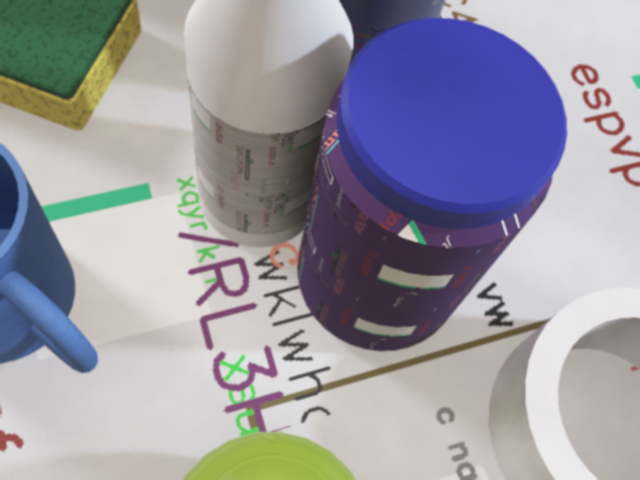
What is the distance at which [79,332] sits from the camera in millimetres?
274

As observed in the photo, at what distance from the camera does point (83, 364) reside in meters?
0.28

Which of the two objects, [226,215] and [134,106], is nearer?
[226,215]

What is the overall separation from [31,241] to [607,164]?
29.1 cm

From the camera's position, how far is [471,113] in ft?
0.77

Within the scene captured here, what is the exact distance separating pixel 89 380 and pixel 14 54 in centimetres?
15.5

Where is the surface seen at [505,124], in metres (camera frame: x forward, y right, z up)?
(0.233, 0.057, 0.035)

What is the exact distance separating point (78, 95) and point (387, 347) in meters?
0.19

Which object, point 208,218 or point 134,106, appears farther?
point 134,106

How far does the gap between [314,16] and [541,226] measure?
194 mm

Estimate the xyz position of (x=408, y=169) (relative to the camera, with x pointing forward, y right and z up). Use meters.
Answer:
(0.223, 0.026, 0.021)

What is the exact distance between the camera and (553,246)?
0.38 meters

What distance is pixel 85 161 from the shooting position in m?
0.37

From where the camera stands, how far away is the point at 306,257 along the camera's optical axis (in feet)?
1.05

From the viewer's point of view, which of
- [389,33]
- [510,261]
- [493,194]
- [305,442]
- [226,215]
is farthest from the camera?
[510,261]

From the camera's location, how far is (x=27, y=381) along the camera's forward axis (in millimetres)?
329

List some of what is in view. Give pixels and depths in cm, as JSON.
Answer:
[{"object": "mug", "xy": [41, 267], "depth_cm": 29.2}]

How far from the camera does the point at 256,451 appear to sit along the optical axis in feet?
0.88
